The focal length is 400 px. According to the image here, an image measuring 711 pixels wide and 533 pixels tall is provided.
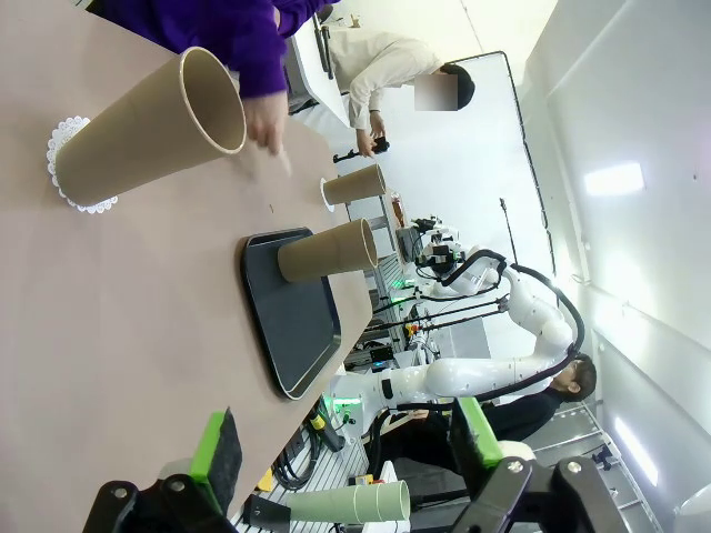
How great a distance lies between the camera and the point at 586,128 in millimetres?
2985

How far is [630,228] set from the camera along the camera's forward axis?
8.502 feet

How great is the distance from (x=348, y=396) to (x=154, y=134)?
3.129 ft

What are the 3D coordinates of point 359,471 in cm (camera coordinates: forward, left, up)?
(114.7, -3.3, -60.7)

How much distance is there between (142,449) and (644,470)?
3682 millimetres

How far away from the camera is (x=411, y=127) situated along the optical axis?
128.12 inches

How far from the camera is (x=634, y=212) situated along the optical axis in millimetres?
2491

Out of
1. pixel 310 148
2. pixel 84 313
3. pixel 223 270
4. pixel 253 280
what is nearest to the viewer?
pixel 84 313

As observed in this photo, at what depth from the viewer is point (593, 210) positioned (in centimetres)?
313.5

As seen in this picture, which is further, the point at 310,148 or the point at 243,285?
the point at 310,148

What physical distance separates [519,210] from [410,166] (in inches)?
41.29

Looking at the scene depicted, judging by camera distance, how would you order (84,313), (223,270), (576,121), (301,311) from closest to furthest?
(84,313) → (223,270) → (301,311) → (576,121)

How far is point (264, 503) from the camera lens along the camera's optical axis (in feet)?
2.162

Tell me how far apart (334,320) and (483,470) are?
788 millimetres

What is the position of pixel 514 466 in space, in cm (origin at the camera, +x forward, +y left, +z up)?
(9.5, -4.5, -5.2)

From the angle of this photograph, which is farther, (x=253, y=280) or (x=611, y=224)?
(x=611, y=224)

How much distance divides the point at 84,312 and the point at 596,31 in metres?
3.623

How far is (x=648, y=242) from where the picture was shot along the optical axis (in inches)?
93.07

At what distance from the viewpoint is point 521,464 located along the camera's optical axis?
0.096 m

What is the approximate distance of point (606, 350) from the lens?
318.9cm

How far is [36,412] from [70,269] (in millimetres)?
119

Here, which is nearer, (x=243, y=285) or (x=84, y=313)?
(x=84, y=313)

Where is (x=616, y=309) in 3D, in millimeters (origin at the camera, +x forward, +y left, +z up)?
(2942, -2306, -295)
